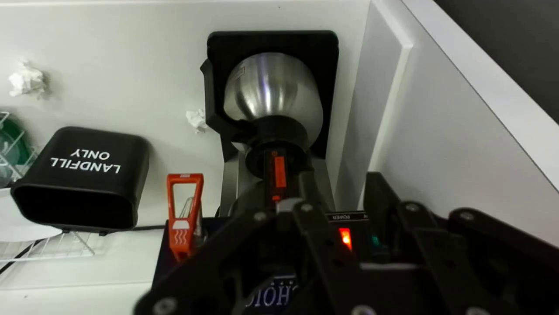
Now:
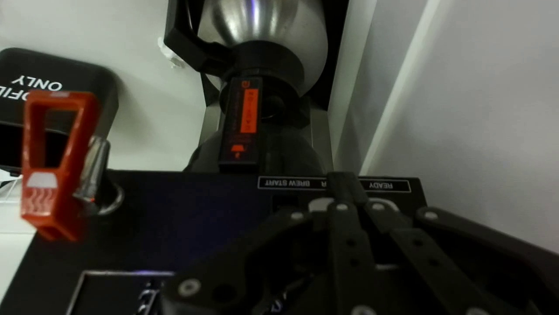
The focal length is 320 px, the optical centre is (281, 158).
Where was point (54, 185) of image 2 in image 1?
[187, 227]
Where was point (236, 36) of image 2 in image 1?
[255, 113]
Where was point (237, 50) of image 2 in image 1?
[257, 123]
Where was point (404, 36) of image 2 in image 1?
[379, 104]
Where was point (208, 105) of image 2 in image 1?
[226, 161]
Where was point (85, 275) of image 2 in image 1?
hidden
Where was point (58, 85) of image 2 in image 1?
[107, 154]
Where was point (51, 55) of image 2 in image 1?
[97, 130]
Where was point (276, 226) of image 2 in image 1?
on the gripper
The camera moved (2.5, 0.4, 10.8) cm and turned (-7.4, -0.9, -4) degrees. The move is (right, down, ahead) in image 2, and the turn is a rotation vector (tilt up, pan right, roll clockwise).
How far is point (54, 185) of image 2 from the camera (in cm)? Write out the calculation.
Match in image 1: (187, 227)
Lens distortion: small
With the camera's turn undone = (187, 227) rotated by (7.4, 0.9, 4) degrees = (191, 178)
Shift in x = 191 − 54 = 137 px
Pixels from centre = 191 − 281 = -90 px
Depth = (focal length × move right − pixels from centre × move ahead) ÷ shift = (320 × 2.5 − (-90) × 10.8) ÷ 137 = (800 − (-972)) ÷ 137 = 1772 ÷ 137 = 12.9 cm
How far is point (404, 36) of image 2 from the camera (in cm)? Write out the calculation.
Match in image 1: (379, 104)
Lens distortion: small
With the camera's turn undone = (379, 104) rotated by (7.4, 0.9, 4) degrees = (393, 67)
Shift in y = 67 − 36 = 31 px
Pixels from centre = 67 − 158 = -91 px
Depth = (focal length × move down − pixels from centre × move ahead) ÷ shift = (320 × 0.4 − (-91) × 10.8) ÷ 31 = (128 − (-982.8)) ÷ 31 = 1110.8 ÷ 31 = 35.8 cm
